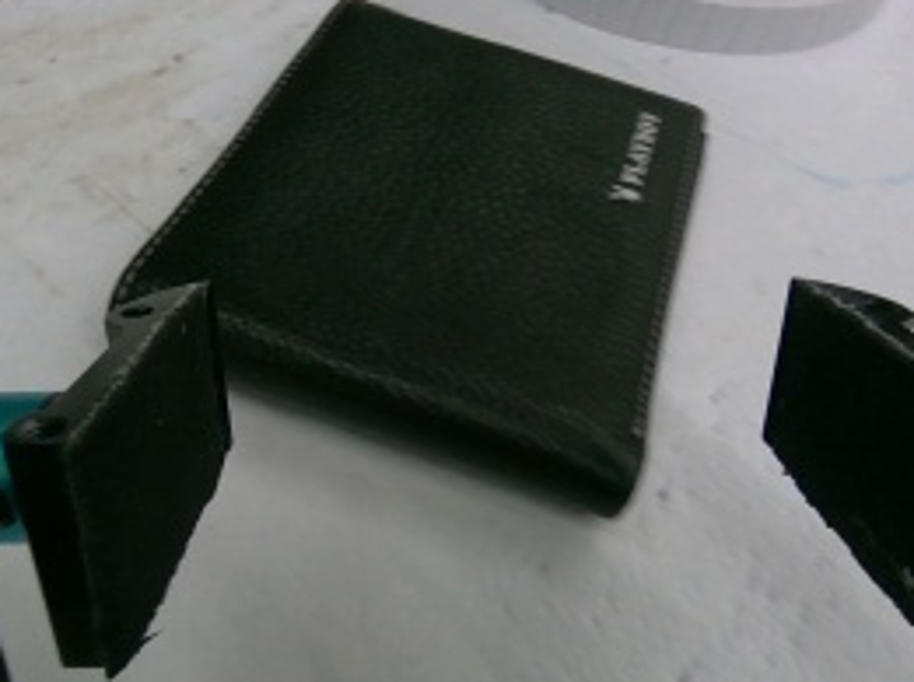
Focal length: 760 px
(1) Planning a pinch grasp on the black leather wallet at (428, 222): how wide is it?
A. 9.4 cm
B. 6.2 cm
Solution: A.
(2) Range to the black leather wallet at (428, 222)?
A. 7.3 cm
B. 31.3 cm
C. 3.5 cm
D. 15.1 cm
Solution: D.
